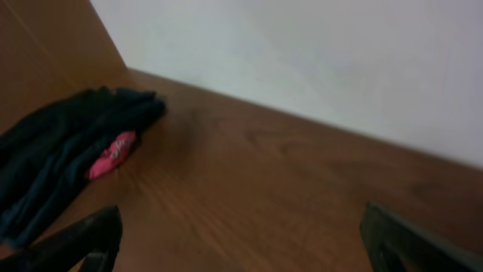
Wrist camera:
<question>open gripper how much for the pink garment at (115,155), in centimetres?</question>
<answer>Somewhere near 4.8 centimetres.</answer>
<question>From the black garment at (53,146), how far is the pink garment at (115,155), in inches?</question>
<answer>Somewhere around 5.2 inches.</answer>
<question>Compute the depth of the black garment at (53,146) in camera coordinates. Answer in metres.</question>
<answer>Approximately 0.545 metres.</answer>
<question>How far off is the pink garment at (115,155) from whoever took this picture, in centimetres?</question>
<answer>Roughly 57.1 centimetres.</answer>
